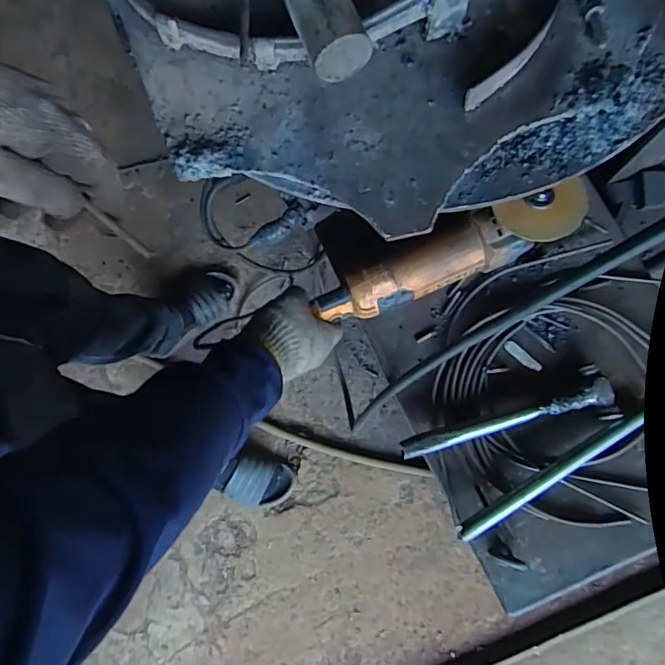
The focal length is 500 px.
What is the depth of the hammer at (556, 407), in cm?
55.6
